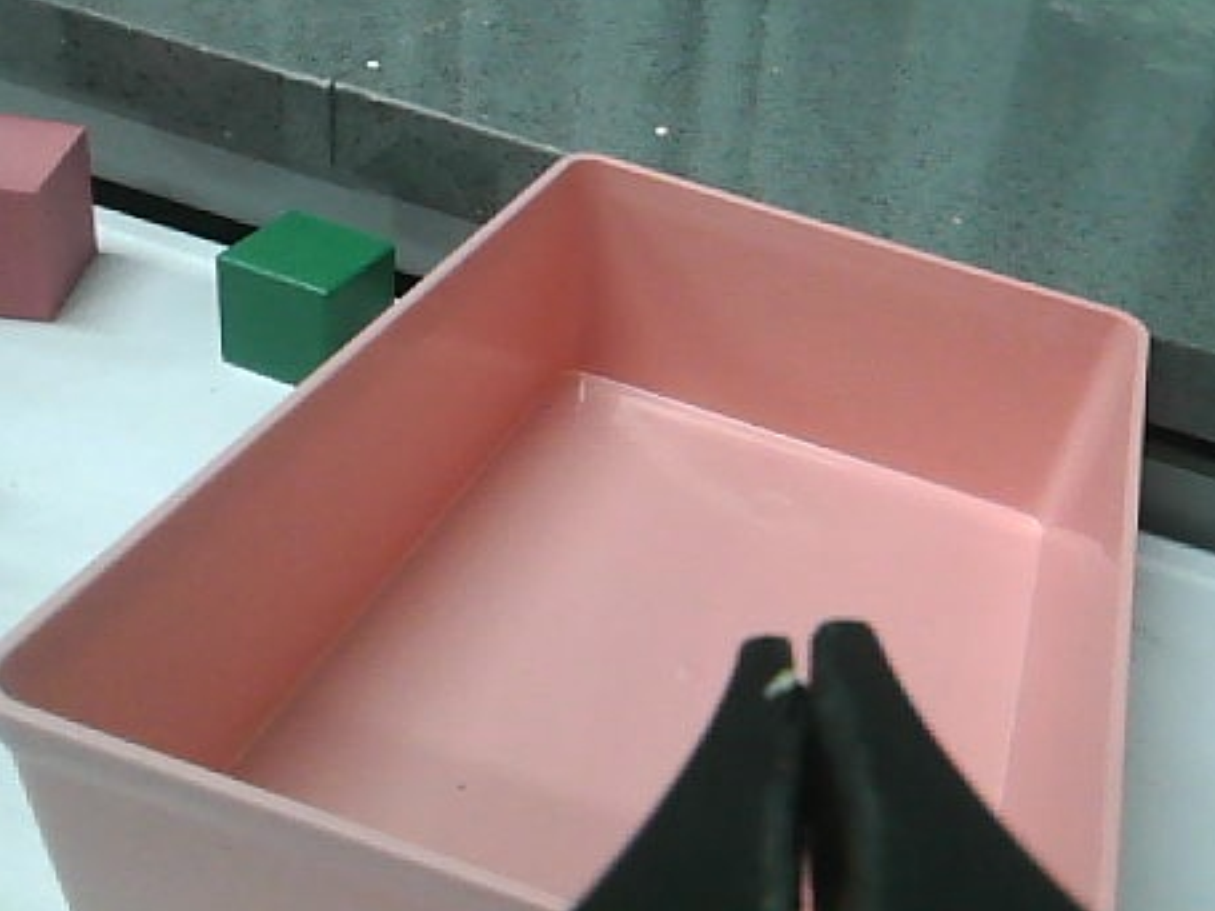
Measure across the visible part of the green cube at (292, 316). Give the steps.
Actual span ≈ 6.6 cm
Endpoints: (272, 377), (324, 220)
Span in pixels = sqrt((324 - 272)^2 + (377 - 220)^2) = 165 px
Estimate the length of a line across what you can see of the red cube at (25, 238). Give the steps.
Actual span ≈ 8.1 cm
Endpoints: (25, 118), (25, 318)
Span in pixels = 318 - 118 = 200 px
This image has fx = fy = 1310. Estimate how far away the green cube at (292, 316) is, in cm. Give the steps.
Distance from the camera = focal length * actual span / span in pixels = 1310 * 6.6 / 165 = 52.4 cm
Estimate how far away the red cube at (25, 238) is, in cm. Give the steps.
Distance from the camera = focal length * actual span / span in pixels = 1310 * 8.1 / 200 = 53.1 cm
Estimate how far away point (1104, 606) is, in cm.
38.2
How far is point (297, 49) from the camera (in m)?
0.56
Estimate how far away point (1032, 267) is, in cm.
54.2
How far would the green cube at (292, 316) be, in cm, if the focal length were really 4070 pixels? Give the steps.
Distance from the camera = focal length * actual span / span in pixels = 4070 * 6.6 / 165 = 162.8 cm
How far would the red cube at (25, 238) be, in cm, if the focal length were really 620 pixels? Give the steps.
Distance from the camera = focal length * actual span / span in pixels = 620 * 8.1 / 200 = 25.1 cm
